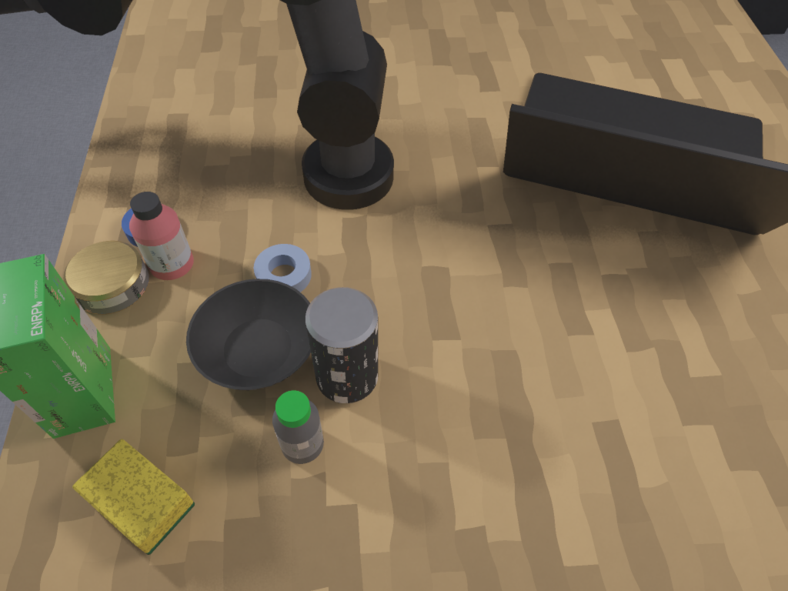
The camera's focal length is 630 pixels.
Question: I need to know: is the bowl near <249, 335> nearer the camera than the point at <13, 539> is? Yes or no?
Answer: no

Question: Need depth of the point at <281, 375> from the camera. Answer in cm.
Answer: 65.0cm

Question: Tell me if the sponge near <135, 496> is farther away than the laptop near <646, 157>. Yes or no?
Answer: no

